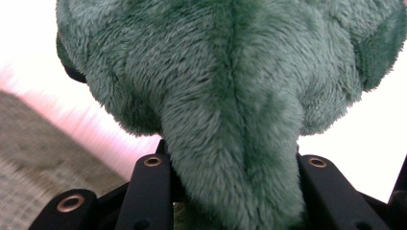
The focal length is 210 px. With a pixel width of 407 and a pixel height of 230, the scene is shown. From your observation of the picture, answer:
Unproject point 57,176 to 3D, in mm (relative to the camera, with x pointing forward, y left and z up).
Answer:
(167, 118, -50)

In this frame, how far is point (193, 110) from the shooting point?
0.215ft

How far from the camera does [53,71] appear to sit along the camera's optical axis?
27.6 cm

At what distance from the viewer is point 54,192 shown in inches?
5.90

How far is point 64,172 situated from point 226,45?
0.612 ft

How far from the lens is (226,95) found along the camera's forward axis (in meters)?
0.064

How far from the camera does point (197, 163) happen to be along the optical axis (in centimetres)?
6.5

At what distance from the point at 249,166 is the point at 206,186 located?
14 millimetres

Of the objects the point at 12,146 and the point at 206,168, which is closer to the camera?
the point at 206,168

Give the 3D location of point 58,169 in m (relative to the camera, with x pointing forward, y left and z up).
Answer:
(0.176, 0.124, -0.047)

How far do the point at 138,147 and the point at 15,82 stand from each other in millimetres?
187

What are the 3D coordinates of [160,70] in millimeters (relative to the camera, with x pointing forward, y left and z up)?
(68, 14, 15)

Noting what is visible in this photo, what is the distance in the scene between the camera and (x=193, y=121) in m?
0.066

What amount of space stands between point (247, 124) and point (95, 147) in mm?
244

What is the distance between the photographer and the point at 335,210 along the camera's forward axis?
50mm

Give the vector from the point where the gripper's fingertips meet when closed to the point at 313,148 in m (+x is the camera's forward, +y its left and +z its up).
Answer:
(0.143, -0.126, -0.033)

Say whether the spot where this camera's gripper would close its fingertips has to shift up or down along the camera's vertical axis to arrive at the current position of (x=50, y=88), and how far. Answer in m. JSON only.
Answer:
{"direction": "up", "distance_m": 0.042}

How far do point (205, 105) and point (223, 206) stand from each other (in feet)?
0.100

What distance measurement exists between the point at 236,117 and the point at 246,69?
1.5 cm

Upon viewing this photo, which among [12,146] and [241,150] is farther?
[12,146]

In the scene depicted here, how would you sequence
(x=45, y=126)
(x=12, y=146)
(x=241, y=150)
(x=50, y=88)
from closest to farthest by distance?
(x=241, y=150) < (x=12, y=146) < (x=45, y=126) < (x=50, y=88)

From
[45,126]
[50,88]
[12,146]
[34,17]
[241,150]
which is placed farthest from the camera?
[34,17]

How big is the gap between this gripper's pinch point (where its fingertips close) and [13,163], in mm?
152

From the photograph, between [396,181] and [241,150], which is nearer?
[241,150]

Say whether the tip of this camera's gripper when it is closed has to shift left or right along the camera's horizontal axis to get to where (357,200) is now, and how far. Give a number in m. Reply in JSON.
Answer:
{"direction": "right", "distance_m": 0.030}

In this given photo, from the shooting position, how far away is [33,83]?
0.894 feet

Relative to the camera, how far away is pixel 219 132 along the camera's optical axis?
0.063 m
